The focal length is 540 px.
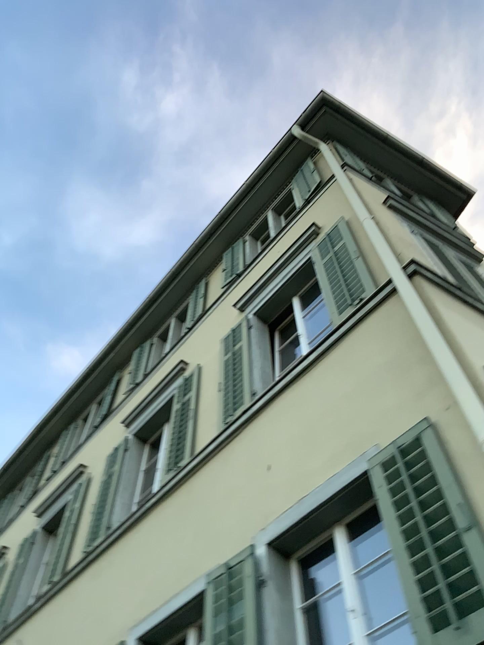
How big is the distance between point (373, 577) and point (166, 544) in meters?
1.70

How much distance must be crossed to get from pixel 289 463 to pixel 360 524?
633 millimetres

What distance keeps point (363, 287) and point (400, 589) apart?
8.45 feet

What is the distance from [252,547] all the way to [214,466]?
1.35m

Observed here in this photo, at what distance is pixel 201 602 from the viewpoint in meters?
4.02

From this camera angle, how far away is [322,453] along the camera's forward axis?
374cm

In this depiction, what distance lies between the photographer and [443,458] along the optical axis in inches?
111

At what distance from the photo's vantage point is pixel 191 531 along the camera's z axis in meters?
4.47

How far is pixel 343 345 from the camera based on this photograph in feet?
14.3

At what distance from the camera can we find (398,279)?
409 cm

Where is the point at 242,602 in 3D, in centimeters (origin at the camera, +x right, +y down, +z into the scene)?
(1, 178, 336)

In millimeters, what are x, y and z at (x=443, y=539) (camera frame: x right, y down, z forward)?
(941, 1034, 2500)

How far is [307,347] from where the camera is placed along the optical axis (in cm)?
473

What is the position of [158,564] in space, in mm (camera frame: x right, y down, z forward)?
(-674, 2034, 4418)

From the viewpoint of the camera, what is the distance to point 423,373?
339 centimetres

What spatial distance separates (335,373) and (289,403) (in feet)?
1.68

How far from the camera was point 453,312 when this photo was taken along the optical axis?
363 centimetres
